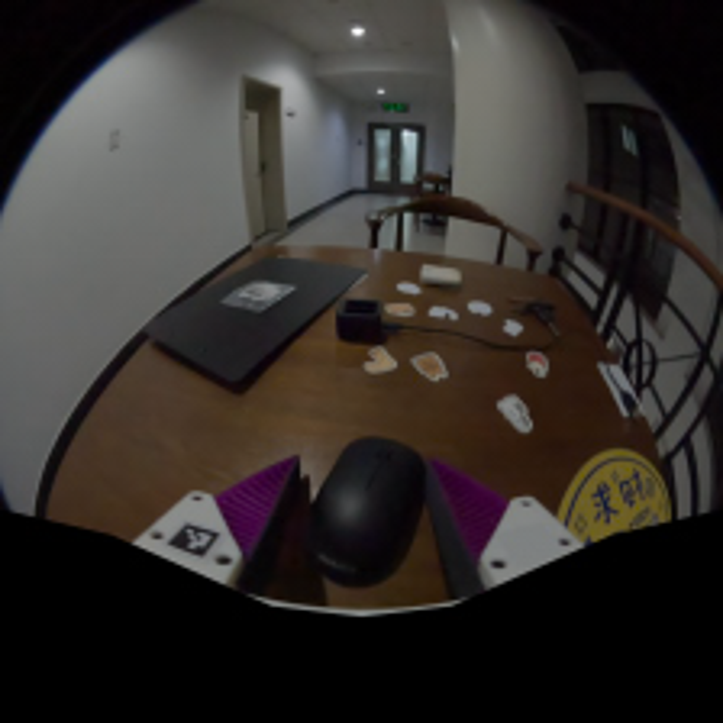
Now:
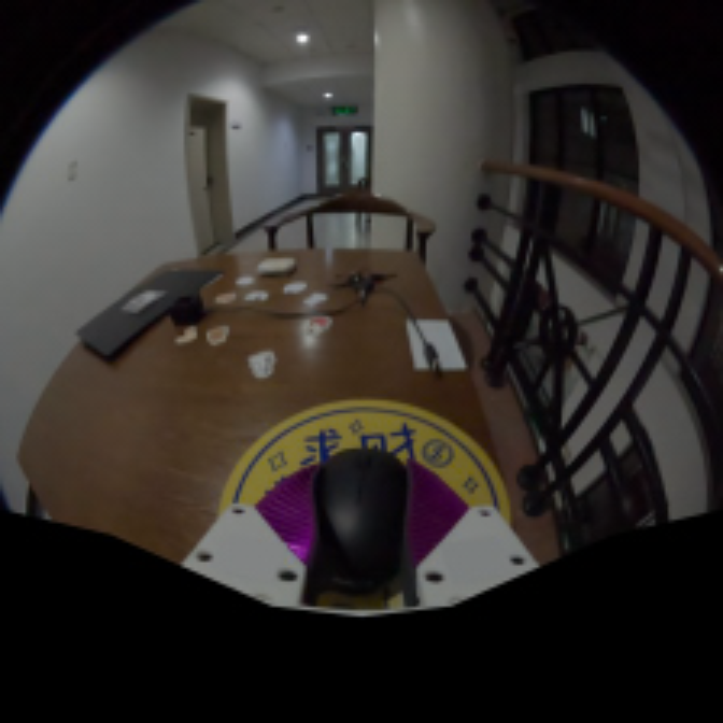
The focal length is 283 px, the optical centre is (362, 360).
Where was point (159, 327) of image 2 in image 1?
[310, 342]
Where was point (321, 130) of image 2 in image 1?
[372, 126]
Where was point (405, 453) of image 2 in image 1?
[638, 495]
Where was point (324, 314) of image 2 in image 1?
[536, 350]
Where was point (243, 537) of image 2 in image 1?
out of view
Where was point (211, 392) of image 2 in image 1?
[478, 454]
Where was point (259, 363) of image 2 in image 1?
[512, 412]
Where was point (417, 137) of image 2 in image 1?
[506, 147]
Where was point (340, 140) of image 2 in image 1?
[391, 137]
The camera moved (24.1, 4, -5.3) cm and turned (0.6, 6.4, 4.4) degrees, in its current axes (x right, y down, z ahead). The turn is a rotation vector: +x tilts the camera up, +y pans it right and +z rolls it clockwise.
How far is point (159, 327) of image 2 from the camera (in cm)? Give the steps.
Match in image 1: (310, 342)
Lens distortion: too large to triangulate
Depth: about 37.7 cm
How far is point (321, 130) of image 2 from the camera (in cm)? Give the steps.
Match in image 1: (372, 126)
Lens distortion: too large to triangulate
Depth: about 477.5 cm
